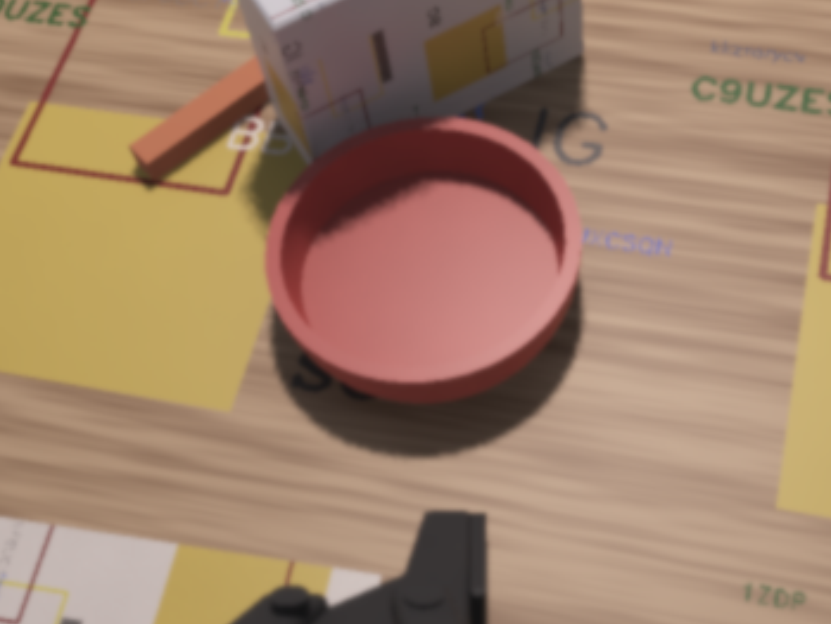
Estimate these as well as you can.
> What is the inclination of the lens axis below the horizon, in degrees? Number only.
58
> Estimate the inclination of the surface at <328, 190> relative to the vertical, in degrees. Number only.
10
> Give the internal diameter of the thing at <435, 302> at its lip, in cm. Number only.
6
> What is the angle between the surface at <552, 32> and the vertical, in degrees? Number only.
0
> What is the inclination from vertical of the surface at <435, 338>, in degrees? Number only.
90
